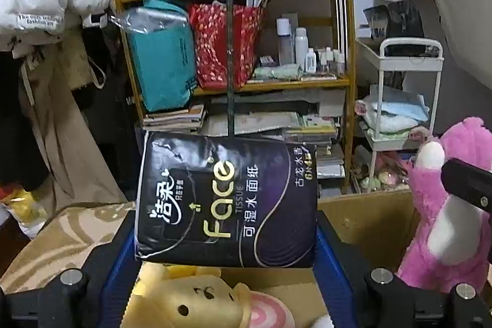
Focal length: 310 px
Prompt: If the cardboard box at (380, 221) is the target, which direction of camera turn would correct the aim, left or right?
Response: Right

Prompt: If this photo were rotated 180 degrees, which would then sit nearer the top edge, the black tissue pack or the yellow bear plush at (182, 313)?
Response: The yellow bear plush

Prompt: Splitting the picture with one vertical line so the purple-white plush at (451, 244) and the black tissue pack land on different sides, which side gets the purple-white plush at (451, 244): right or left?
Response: Right

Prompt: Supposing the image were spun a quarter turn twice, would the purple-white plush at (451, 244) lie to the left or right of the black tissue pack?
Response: Left

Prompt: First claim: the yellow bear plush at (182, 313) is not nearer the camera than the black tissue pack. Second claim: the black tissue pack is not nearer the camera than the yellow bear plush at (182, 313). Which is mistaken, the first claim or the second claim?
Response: The second claim

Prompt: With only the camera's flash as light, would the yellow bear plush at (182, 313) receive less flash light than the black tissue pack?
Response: Yes

